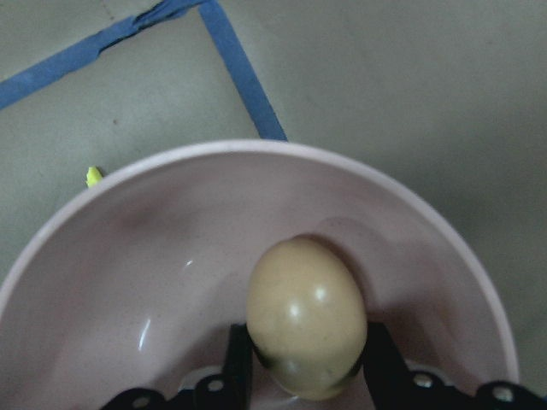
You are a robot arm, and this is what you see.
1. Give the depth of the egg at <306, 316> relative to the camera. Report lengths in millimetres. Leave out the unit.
139
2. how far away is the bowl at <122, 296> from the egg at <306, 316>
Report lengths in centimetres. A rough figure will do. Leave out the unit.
7
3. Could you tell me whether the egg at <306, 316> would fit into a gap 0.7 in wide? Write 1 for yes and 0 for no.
0
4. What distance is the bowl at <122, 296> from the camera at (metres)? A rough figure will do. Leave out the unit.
0.16
